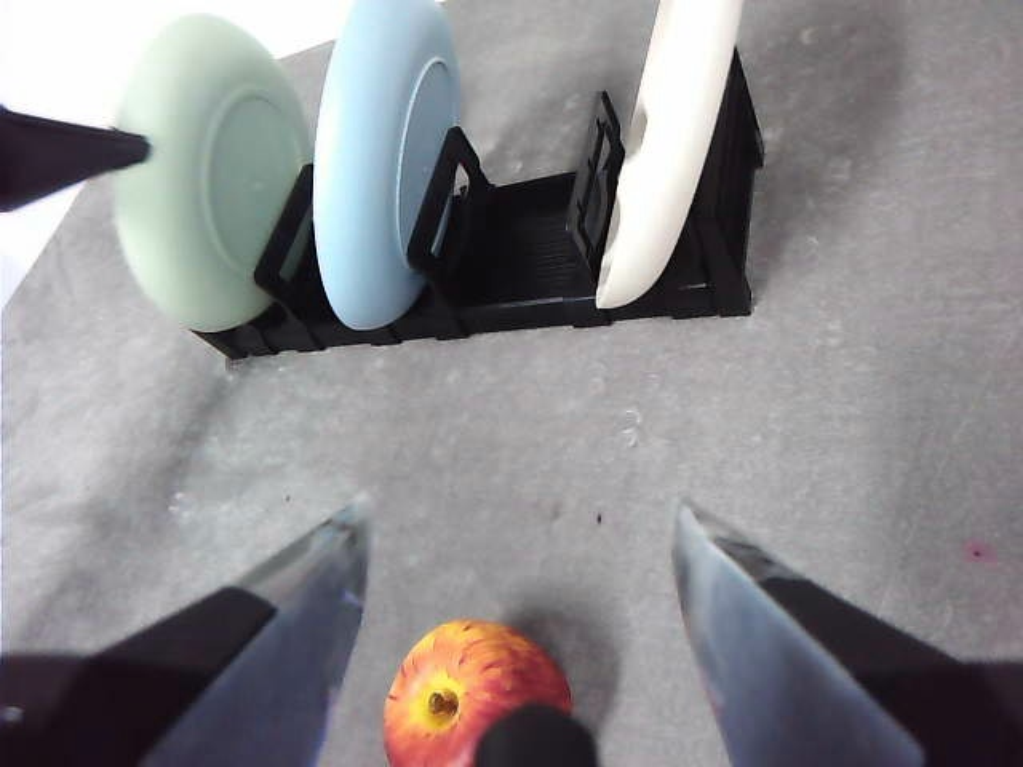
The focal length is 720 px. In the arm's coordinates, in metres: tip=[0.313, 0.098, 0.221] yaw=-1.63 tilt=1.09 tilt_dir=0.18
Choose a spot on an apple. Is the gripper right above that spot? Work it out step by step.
Apple: pixel (477, 692)
Where the gripper would land: (734, 751)
Offset right in the picture ≈ -0.082 m
Offset up in the picture ≈ 0.014 m
Picture right, in the arm's axes = (cos(yaw), sin(yaw)) = (cos(-1.63), sin(-1.63)) = (-0.059, -0.998)
Picture up, in the arm's axes = (-sin(yaw), cos(yaw)) = (0.998, -0.059)
Move = offset right * picture right + offset up * picture up = -0.082 * (-0.059, -0.998) + 0.014 * (0.998, -0.059) = (0.019, 0.081) m
Target = tip + move = (0.313, 0.098) + (0.019, 0.081) = (0.332, 0.179) m
Length of the move = sqrt(0.019^2 + 0.081^2) = 0.083 m
Lined up (within 0.02 m)? 0.083 >= 0.02, so no
